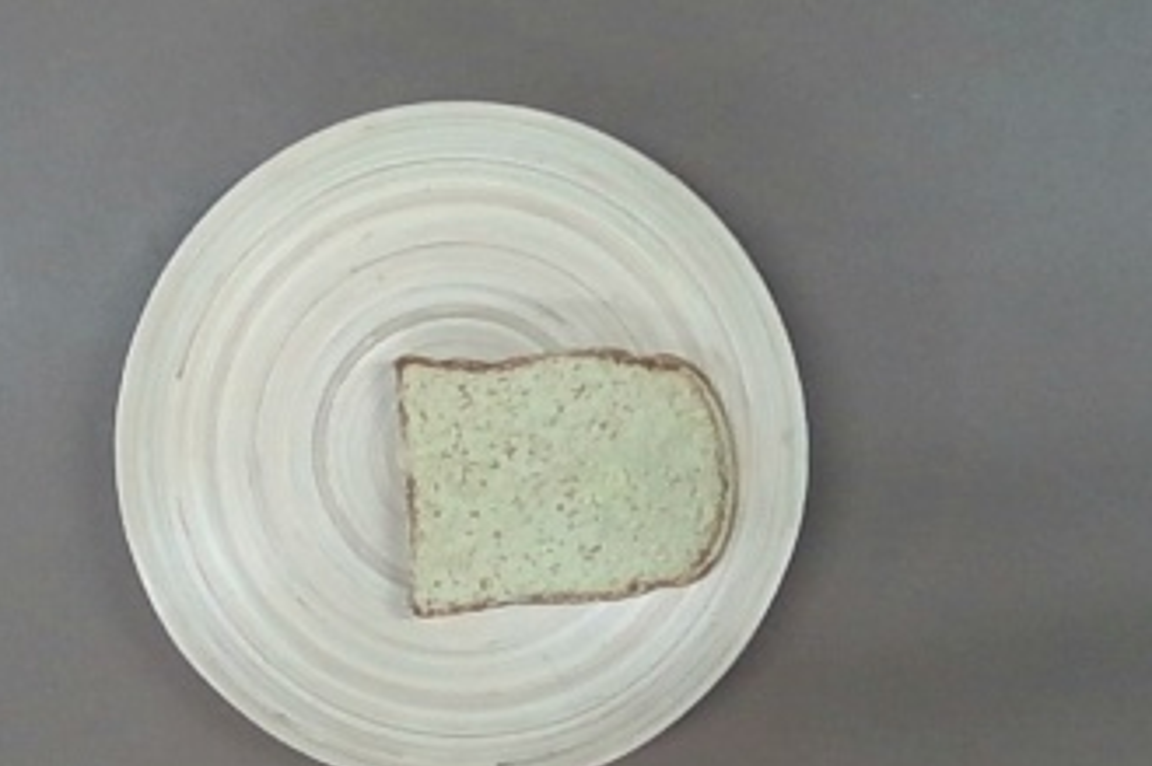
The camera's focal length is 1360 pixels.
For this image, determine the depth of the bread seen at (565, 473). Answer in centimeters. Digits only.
60.0
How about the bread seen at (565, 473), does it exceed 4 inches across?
yes
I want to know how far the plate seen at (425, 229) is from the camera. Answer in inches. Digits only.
23.5
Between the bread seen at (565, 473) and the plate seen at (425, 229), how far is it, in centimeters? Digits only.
12.4
